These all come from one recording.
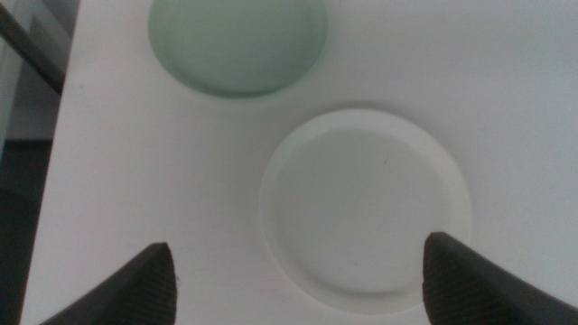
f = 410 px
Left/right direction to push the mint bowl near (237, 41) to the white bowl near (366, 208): right.
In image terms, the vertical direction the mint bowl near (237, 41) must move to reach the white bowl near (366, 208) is down.
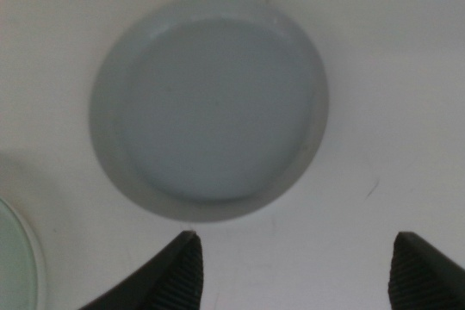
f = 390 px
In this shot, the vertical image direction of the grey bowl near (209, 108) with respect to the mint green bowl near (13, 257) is up.
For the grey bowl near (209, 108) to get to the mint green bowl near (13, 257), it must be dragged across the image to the left.
